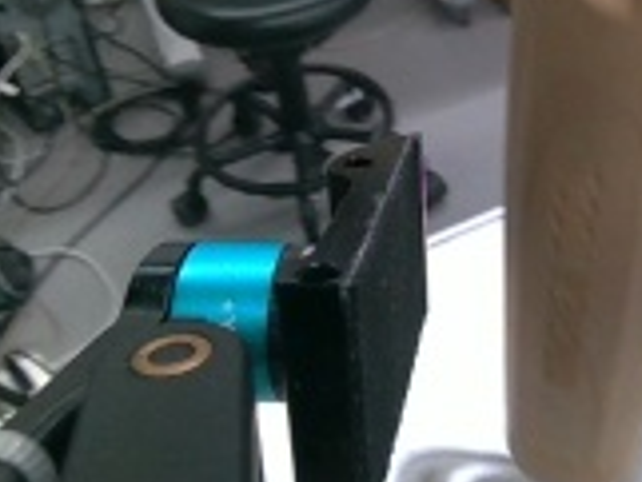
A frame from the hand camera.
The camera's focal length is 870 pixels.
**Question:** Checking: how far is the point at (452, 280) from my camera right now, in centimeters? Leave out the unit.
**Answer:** 52.9

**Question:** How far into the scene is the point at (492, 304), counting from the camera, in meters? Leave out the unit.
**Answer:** 0.511

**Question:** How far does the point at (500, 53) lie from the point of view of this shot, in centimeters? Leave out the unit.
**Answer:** 174.0

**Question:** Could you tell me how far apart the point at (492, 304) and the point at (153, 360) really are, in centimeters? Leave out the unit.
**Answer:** 45.3

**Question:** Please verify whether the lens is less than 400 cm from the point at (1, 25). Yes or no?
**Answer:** yes

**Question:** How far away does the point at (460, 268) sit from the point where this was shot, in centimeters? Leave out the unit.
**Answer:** 53.6

